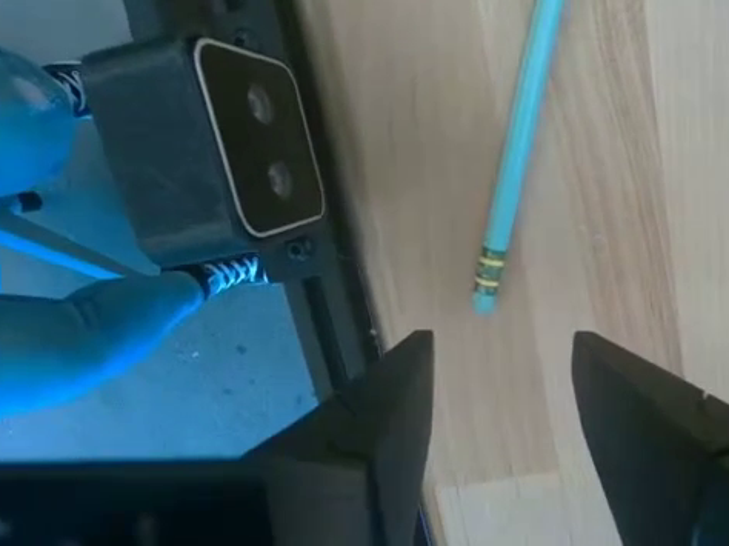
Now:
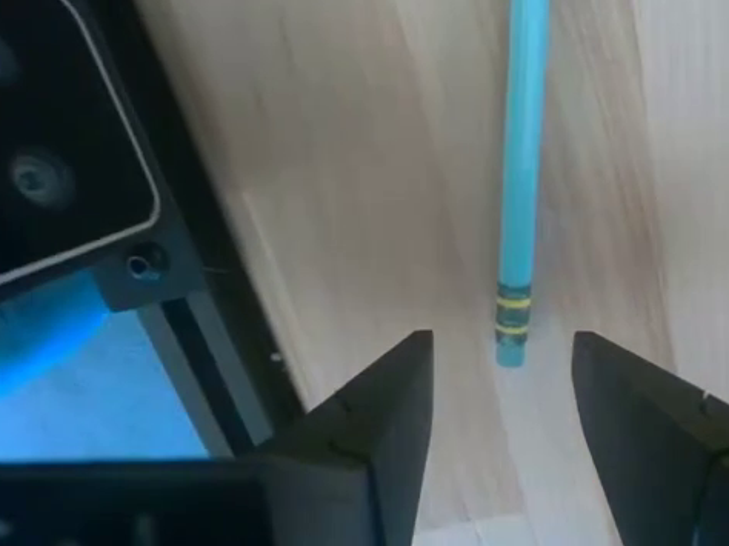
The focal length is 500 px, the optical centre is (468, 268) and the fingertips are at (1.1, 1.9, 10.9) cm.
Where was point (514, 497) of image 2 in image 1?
[549, 455]
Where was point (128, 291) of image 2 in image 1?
[283, 268]
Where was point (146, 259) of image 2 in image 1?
[301, 245]
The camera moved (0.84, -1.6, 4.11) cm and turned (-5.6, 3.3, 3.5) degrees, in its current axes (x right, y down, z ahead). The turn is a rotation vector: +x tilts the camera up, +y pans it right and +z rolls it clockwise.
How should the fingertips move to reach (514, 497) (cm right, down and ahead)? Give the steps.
In image 1: (549, 455)
Lens distortion: small
Corrected for the turn = (549, 455) rotated by (5.6, -3.3, -3.5) degrees = (527, 396)
Disparity in y = 396 - 497 = -101 px
Pixels from centre = 396 - 268 = 128 px
Depth = (focal length * move down - pixels from centre * move ahead) / disparity = (500 * (-1.6) - 128 * 4.11) / (-101) = (-800 - 526.08) / (-101) = -1326.08 / (-101) = 13.1 cm
Right of the camera = (x - centre x) * depth / focal length = (514 - 468) * 13.1 / 500 = 1.2 cm
Down from the camera = (y - centre y) * depth / focal length = (497 - 268) * 13.1 / 500 = 6.0 cm
Offset = (right, down, depth) - fingertips = (1.2, 6.0, 13.1) - (1.1, 1.9, 10.9) = (0.1, 4.1, 2.2) cm
Between the fingers? no
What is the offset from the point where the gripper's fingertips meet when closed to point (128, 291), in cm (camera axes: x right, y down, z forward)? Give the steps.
In image 1: (283, 268)
Lens distortion: small
Corrected for the turn = (283, 268) rotated by (5.6, -3.3, -3.5) degrees = (248, 231)
Disparity in x = 248 - 128 = 120 px
Pixels from centre = 248 - 468 = -220 px
Depth = (focal length * move right - pixels from centre * move ahead) / disparity = (500 * 0.84 - (-220) * 4.11) / 120 = (420 - (-904.2)) / 120 = 1324.2 / 120 = 11.0 cm
Right of the camera = (x - centre x) * depth / focal length = (128 - 468) * 11.0 / 500 = -7.5 cm
Down from the camera = (y - centre y) * depth / focal length = (291 - 268) * 11.0 / 500 = 0.5 cm
Offset = (right, down, depth) - fingertips = (-7.5, 0.5, 11.0) - (1.1, 1.9, 10.9) = (-8.6, -1.4, 0.1) cm
Between the fingers? no
